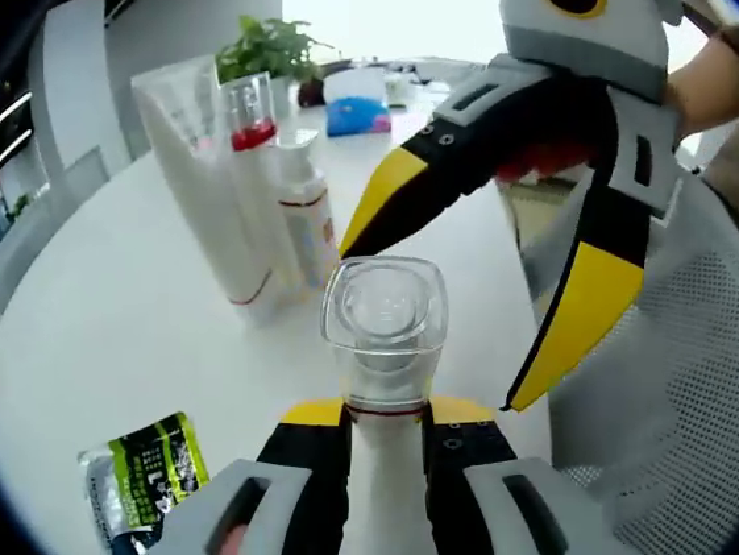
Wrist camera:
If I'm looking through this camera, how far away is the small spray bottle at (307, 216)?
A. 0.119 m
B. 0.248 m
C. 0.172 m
C

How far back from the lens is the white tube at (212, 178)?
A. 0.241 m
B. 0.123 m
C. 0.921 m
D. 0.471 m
B

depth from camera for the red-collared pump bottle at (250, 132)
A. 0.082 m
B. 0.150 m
B

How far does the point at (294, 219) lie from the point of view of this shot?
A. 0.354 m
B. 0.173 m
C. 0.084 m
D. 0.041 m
B

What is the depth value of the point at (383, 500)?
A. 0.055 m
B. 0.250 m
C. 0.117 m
C

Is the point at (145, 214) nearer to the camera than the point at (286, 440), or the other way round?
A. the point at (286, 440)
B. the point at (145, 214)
A

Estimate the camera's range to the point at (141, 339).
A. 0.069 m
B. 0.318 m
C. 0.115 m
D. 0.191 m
D

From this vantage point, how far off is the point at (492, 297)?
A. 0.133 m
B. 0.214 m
B

